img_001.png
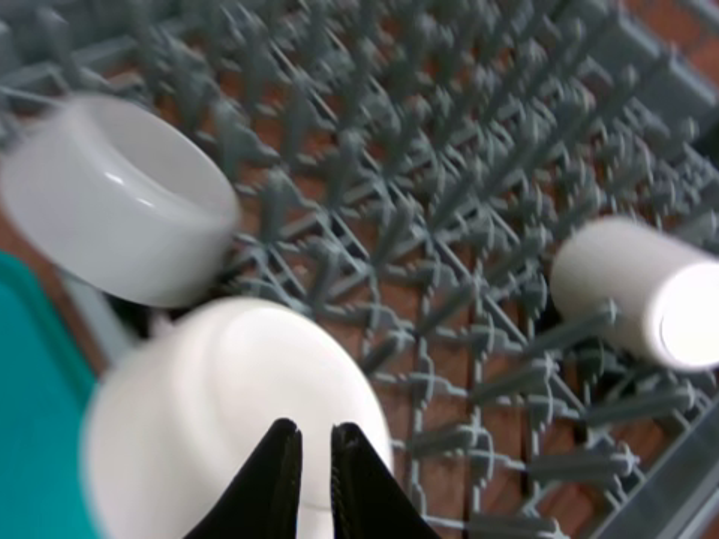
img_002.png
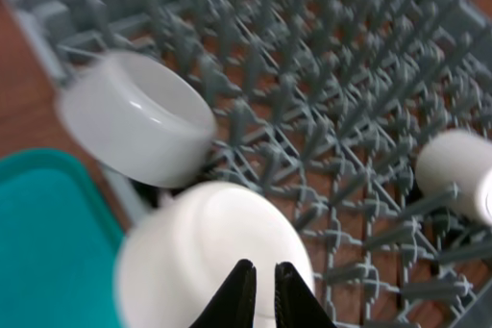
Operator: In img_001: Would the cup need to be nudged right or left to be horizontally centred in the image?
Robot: right
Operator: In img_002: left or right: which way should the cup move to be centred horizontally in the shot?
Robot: right
